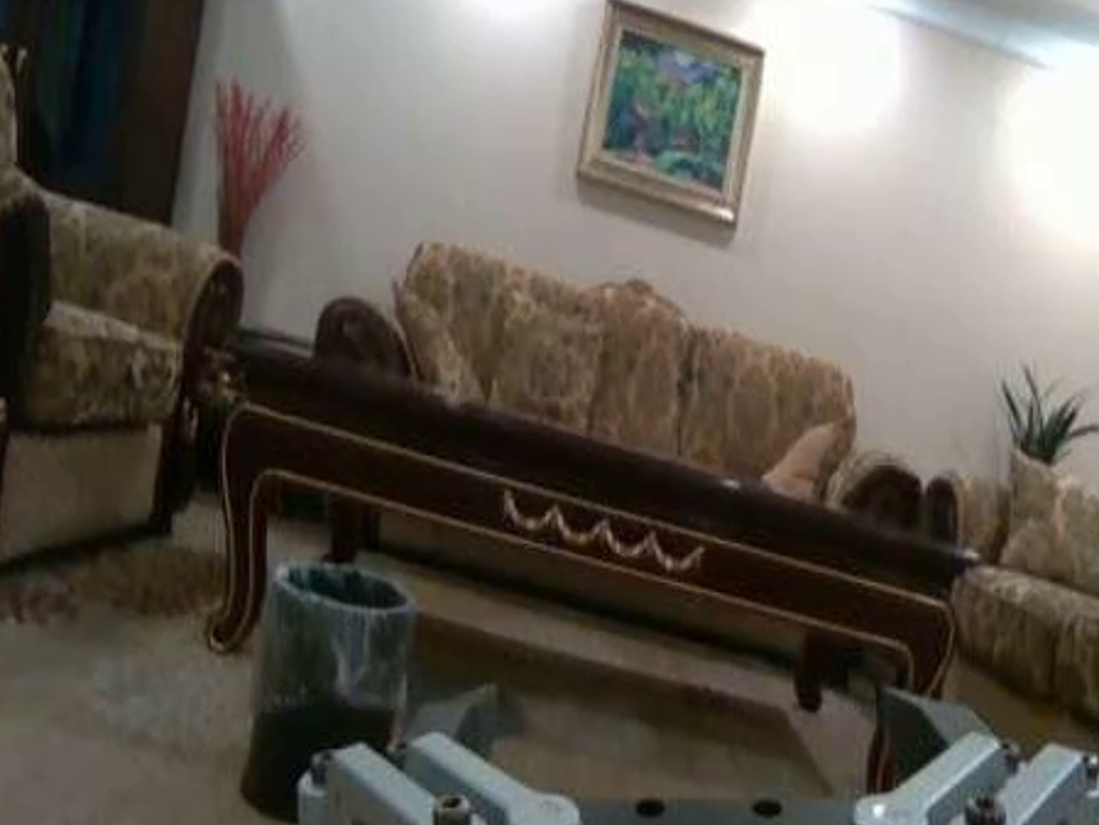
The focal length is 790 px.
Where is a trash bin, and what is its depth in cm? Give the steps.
Pixel: (329, 679)
Endpoints: (253, 682), (408, 702)
Span in pixels = sqrt((408 - 253)^2 + (702 - 682)^2) = 156 px
True span ≈ 23.3 cm
Distance from the camera = focal length * true span / span in pixels = 790 * 23.3 / 156 = 118.0 cm
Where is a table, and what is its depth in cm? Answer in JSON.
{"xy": [593, 505], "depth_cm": 173.8}
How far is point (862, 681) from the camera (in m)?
2.878
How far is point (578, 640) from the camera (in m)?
2.528
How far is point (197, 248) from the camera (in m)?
2.275
